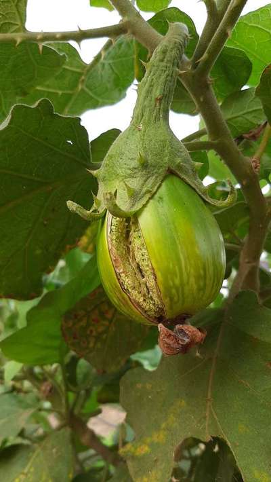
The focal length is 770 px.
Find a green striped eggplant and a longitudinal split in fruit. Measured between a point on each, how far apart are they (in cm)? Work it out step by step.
Green striped eggplant: pixel (162, 256), depth ≈ 33.0 cm
Longitudinal split in fruit: pixel (135, 266), depth ≈ 33.9 cm
Difference in the image plane ≈ 1.3 cm
Depth difference = 33.9 − 33.0 = 0.9 cm
Straight-line distance = √(difference in the image plane² + depth difference²) = √(1.3² + 0.9²) = 1.6 cm
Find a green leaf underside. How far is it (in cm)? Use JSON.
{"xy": [87, 79], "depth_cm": 51.7}
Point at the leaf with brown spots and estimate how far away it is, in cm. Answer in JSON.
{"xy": [101, 332], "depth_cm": 48.5}
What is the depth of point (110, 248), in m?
0.34
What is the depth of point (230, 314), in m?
0.42
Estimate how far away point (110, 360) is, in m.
0.49
